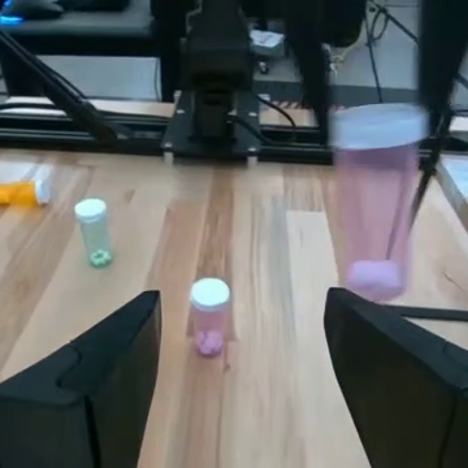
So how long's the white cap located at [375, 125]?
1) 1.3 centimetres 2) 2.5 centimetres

2)

